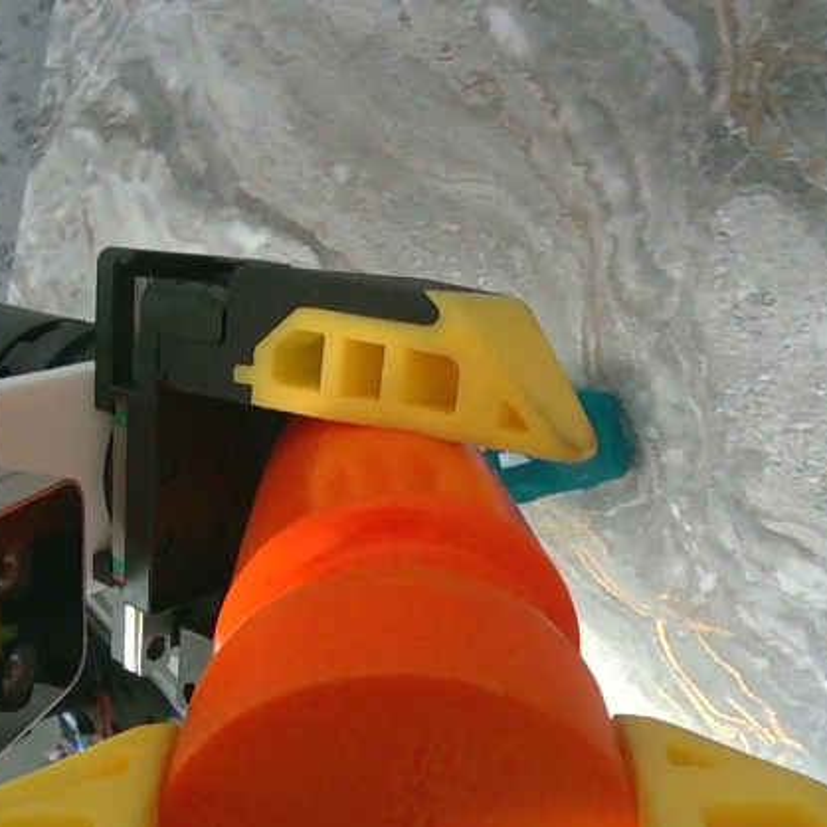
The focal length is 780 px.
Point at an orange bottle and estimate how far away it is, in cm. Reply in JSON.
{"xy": [396, 776], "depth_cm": 7.3}
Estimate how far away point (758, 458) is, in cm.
29.7
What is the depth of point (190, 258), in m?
0.164
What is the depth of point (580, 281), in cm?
33.9
